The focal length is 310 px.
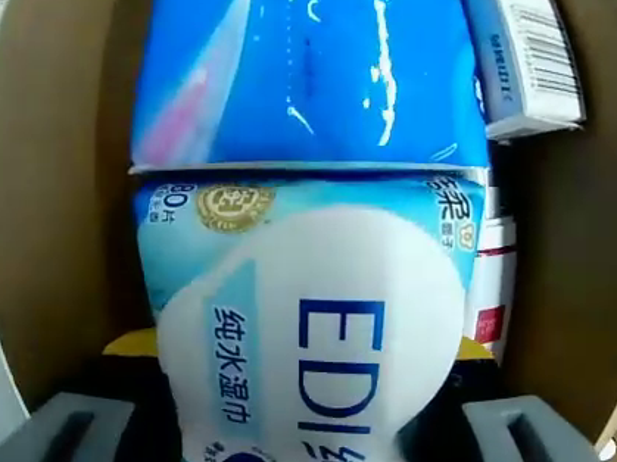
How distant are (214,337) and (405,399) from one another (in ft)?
0.166

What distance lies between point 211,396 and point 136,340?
1.37 inches

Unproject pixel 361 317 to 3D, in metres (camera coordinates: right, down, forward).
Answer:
(0.012, 0.019, 0.066)

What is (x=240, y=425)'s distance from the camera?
0.234ft

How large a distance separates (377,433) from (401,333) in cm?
3.1

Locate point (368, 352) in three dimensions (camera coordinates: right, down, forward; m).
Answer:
(0.014, 0.028, 0.066)

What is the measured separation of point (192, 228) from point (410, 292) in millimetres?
53

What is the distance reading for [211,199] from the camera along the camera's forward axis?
0.238 ft

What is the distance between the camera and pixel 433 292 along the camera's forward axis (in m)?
0.068

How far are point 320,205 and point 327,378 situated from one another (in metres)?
0.041

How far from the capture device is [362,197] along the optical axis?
0.070 metres

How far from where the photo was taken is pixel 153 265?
73 mm

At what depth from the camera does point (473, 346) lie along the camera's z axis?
9.0 centimetres

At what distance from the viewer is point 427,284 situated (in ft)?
0.221

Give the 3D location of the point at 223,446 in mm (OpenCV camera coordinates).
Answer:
(-23, 64, 72)

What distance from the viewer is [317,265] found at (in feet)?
0.219

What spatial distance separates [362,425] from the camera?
68mm
